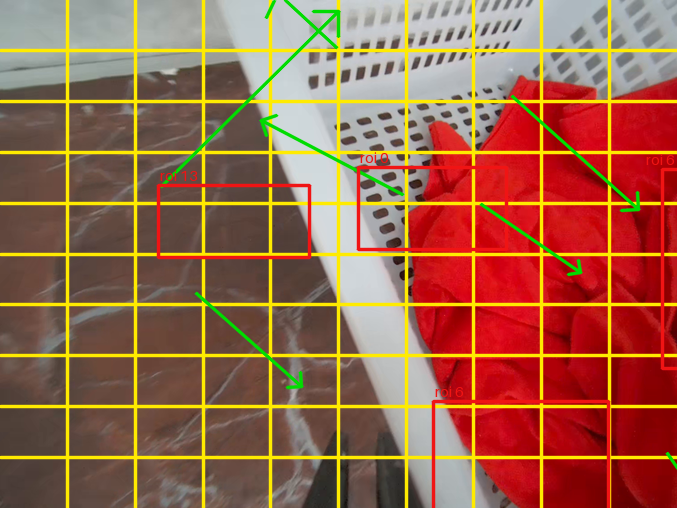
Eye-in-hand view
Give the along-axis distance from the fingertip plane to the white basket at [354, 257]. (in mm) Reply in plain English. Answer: Roughly 13 mm ahead of the tips.
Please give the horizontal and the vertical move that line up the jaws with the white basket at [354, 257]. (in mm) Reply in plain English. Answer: Needs 0 mm to the left and 54 mm up to point at the white basket at [354, 257].
